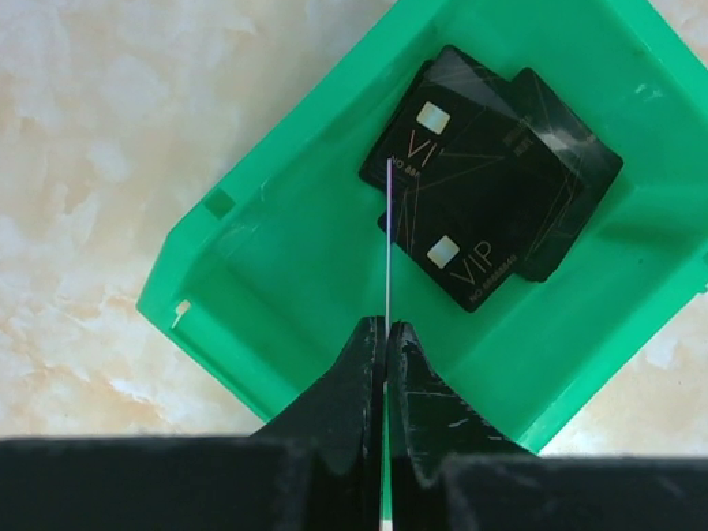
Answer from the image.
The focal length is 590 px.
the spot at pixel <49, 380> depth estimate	0.25 m
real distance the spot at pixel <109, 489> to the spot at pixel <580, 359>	0.16 m
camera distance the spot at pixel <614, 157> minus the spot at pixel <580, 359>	0.06 m
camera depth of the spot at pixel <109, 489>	0.03 m
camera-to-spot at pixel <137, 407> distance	0.25 m
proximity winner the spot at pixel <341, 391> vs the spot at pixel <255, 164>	the spot at pixel <341, 391>
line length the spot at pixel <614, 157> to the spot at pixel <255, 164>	0.15 m
